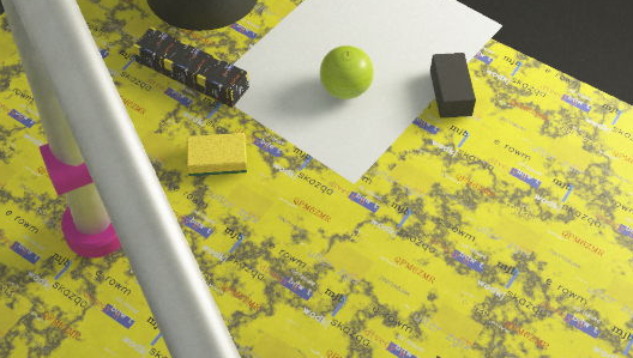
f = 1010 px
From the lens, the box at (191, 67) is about 1.53 meters away.
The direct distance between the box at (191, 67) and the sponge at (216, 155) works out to 0.16 meters.
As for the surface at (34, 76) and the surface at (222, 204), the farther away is the surface at (222, 204).
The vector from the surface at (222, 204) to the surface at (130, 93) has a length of 0.25 meters.
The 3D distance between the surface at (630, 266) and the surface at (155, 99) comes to 0.73 meters.
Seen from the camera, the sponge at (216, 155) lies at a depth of 1.46 meters.
